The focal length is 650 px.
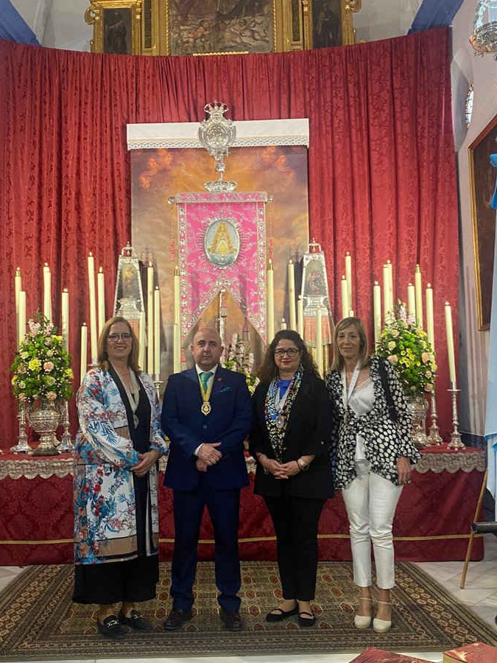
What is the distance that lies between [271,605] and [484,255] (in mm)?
3732

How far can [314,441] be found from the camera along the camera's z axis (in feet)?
11.5

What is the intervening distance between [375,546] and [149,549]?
1.22 metres

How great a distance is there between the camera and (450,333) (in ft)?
17.0

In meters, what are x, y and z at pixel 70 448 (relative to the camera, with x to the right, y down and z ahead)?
(-1.47, 0.97, 5.33)

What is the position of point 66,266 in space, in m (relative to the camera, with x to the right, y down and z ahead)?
(-1.90, -0.68, 6.80)

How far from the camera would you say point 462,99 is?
6672mm

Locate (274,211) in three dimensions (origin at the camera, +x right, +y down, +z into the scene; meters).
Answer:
(0.27, -1.26, 6.93)

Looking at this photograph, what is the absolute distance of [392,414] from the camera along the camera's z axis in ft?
11.7

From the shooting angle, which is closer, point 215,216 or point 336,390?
point 336,390

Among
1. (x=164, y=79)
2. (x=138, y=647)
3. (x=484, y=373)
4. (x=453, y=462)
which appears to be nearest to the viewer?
(x=138, y=647)

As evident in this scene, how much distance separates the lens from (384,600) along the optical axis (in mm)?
3542

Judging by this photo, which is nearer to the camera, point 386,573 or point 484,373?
point 386,573

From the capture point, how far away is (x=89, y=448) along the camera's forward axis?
3.39 metres

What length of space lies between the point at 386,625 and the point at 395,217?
443cm

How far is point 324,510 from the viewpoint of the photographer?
4842 mm

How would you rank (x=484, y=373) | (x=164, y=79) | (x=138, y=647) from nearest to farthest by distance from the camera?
(x=138, y=647), (x=484, y=373), (x=164, y=79)

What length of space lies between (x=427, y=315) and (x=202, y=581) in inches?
120

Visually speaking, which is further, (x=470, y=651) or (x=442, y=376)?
(x=442, y=376)

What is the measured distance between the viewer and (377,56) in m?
7.01

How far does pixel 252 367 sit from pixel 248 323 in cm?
59

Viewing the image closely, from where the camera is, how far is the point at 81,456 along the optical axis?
11.2ft

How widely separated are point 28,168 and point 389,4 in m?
4.55
